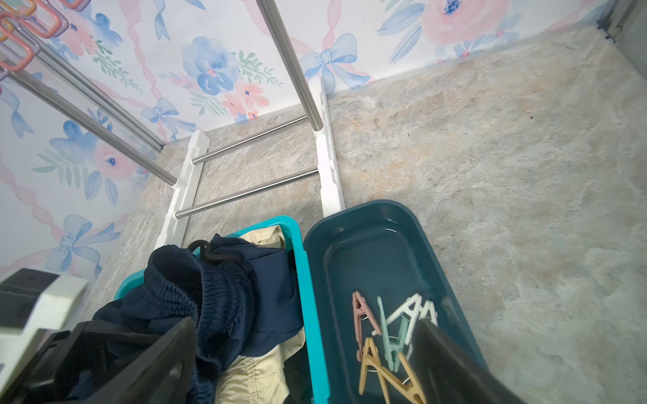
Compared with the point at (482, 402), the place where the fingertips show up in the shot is higher.
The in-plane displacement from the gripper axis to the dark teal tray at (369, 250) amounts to 93 millimeters right and 138 millimeters down.
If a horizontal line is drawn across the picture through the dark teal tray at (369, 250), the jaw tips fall below it.
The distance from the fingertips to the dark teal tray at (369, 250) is 284 millimeters.
